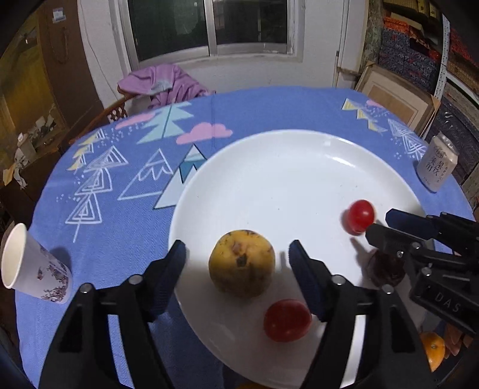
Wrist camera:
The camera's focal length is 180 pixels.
[INFO] width of the yellow fruit near (242, 258) in scene: 4.1 cm
[INFO] which nearer the plate or the yellow fruit near (242, 258): the yellow fruit
[INFO] the purple cloth-the red tomato near (286, 322) closer to camera: the red tomato
[INFO] the yellow fruit near (242, 258) distance from the plate near (286, 185): 11.0 cm
[INFO] the purple cloth near (167, 83) distance from the red tomato near (286, 322): 93.1 cm
